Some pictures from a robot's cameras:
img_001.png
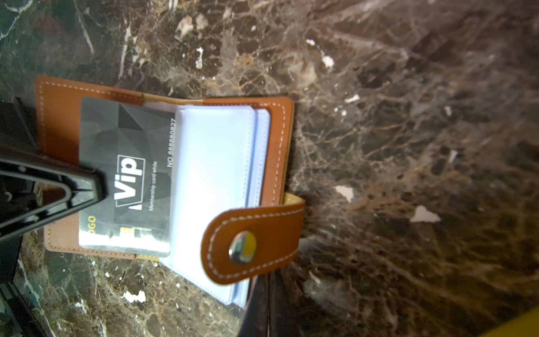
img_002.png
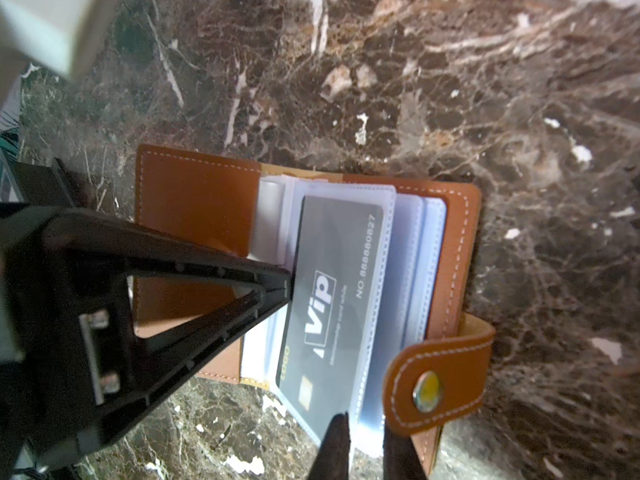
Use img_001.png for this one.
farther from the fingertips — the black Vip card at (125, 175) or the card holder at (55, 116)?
the card holder

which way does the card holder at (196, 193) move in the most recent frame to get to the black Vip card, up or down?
down

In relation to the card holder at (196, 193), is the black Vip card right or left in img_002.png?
right

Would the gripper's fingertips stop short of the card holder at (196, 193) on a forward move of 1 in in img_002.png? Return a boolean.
true

